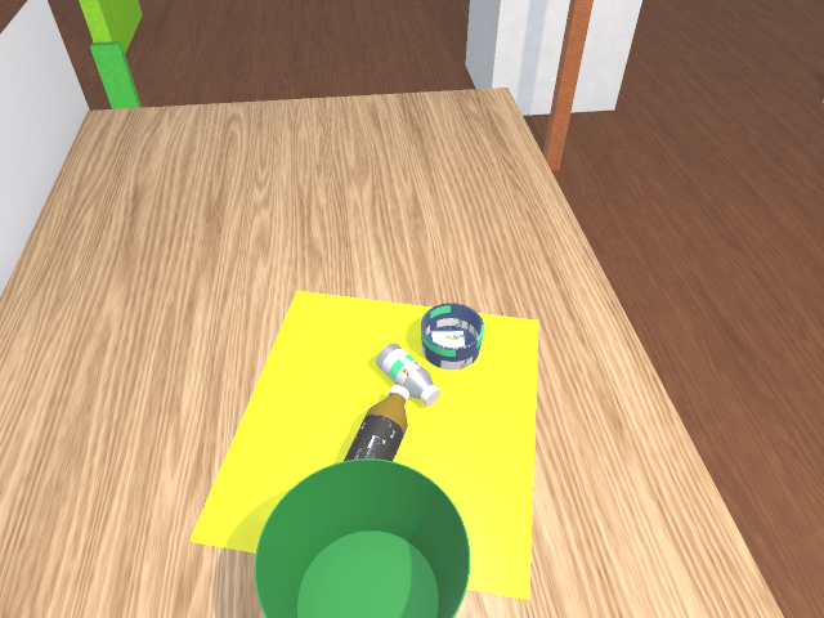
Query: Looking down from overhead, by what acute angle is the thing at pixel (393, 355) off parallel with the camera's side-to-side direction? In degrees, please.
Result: 50
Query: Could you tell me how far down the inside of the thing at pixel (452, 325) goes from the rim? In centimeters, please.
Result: 4.7
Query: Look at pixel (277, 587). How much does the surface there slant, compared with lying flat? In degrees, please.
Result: 78
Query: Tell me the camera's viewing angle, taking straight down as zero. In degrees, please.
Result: 45
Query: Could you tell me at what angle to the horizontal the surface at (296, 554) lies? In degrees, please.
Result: 77
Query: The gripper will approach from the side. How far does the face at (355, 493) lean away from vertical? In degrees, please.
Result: 12
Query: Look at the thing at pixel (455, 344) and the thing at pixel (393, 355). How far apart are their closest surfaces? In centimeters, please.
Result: 3.0
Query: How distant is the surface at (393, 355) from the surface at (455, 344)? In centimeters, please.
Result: 12.4
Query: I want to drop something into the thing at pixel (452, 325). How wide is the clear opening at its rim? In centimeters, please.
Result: 9.4
